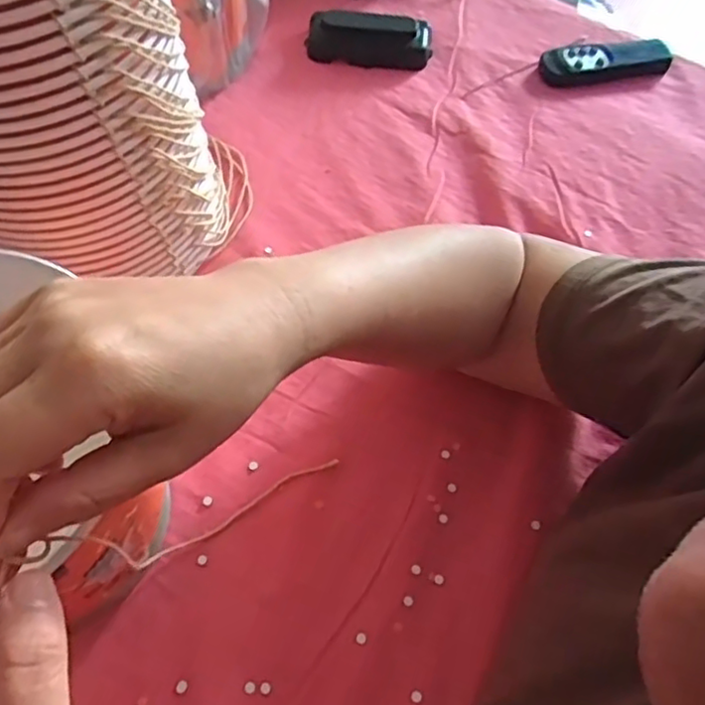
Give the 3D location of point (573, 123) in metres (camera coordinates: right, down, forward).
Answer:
(0.182, -0.189, 0.540)

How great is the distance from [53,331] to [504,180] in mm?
399

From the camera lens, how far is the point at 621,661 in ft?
0.85

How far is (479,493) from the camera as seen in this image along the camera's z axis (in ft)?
1.26

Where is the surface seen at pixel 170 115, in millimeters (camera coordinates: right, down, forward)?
(-99, -128, 354)

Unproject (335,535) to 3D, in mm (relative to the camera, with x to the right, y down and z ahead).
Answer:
(-10, 104, 371)

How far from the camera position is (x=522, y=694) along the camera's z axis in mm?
288

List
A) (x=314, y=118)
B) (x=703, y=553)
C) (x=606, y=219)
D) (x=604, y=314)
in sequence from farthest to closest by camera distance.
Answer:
(x=314, y=118) > (x=606, y=219) > (x=604, y=314) > (x=703, y=553)

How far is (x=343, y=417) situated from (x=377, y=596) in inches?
4.19

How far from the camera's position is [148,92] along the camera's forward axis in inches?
12.95

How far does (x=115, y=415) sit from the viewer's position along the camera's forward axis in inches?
7.39

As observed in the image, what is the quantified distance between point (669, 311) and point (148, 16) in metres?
0.28

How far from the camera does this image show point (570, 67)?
0.58 meters

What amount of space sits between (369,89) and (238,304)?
395 millimetres

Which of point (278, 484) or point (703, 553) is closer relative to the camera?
point (703, 553)

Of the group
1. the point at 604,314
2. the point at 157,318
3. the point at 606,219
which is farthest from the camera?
the point at 606,219

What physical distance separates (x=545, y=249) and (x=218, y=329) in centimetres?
23.2

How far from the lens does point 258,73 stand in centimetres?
57.3

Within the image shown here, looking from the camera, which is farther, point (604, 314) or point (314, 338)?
point (604, 314)

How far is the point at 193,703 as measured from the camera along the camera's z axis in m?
0.33

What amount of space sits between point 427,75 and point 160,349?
467mm

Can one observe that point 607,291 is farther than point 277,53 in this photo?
No

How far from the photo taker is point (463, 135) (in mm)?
533
